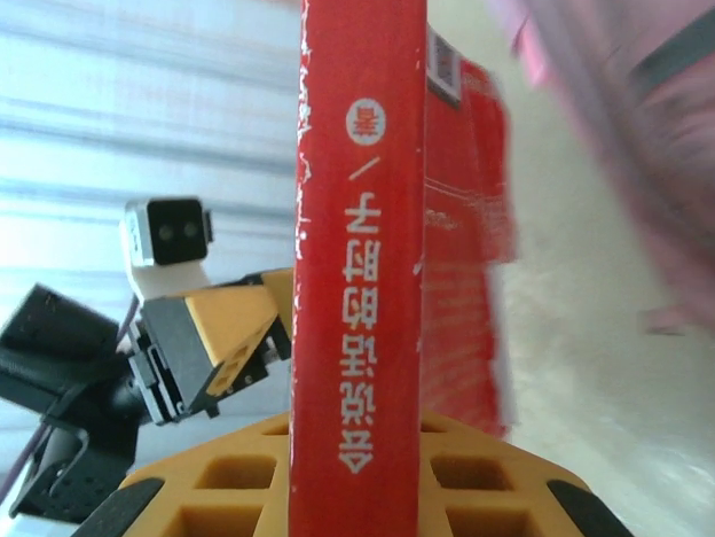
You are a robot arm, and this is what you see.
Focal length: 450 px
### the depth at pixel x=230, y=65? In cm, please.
57.7 cm, roughly.

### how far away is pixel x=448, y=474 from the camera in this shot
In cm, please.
Estimated at 7.1 cm.

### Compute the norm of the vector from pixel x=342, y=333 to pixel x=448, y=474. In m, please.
Roughly 0.035 m in a straight line.

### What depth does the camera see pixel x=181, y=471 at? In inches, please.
That's 2.6 in.

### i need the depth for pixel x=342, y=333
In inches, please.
It's about 2.1 in away.

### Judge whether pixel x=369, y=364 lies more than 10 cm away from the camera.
No.

